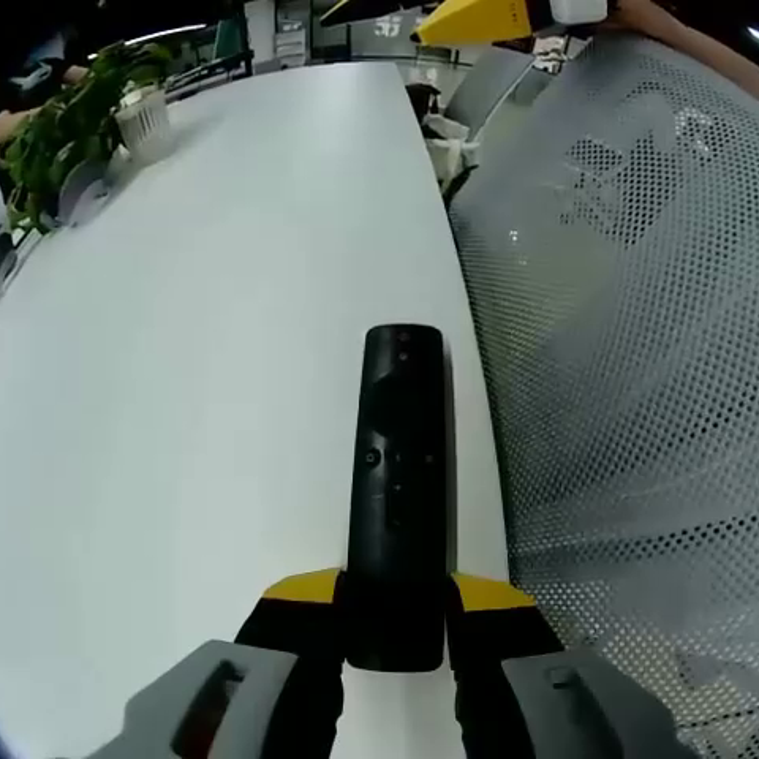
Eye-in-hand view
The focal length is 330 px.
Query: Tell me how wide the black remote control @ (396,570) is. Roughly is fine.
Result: 0.04 m.
